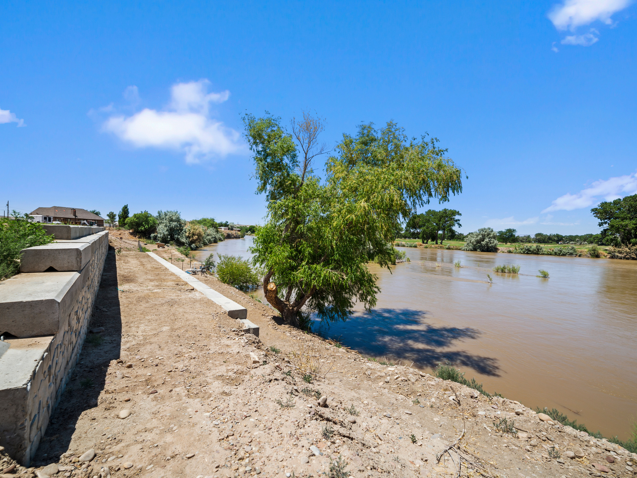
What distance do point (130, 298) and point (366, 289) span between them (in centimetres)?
664

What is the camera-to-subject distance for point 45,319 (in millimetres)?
2840

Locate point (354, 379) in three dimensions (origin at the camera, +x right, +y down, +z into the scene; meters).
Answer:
(0.70, 2.69, 5.46)

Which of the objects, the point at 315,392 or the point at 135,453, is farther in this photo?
the point at 315,392

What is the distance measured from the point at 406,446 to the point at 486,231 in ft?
220

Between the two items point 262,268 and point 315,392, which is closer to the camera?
point 315,392

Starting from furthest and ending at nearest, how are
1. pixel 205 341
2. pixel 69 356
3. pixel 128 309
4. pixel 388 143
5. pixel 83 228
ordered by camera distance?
1. pixel 388 143
2. pixel 83 228
3. pixel 128 309
4. pixel 205 341
5. pixel 69 356

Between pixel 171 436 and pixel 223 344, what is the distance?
240 centimetres

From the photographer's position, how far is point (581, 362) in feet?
29.0

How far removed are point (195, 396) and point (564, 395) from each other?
334 inches

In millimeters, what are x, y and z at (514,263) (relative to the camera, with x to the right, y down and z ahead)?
(25987, 3259, 37279)

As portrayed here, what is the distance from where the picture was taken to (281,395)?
368 centimetres

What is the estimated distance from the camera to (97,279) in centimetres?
808

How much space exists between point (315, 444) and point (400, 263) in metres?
33.4

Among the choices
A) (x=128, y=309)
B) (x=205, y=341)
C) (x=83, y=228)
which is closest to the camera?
(x=205, y=341)

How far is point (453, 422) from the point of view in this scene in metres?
4.09

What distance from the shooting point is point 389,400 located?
180 inches

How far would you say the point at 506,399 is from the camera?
4939mm

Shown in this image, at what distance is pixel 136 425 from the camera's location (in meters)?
2.91

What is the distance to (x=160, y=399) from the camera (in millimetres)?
3390

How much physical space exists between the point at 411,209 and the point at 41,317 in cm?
916

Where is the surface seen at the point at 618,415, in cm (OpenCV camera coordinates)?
(659, 388, 611)
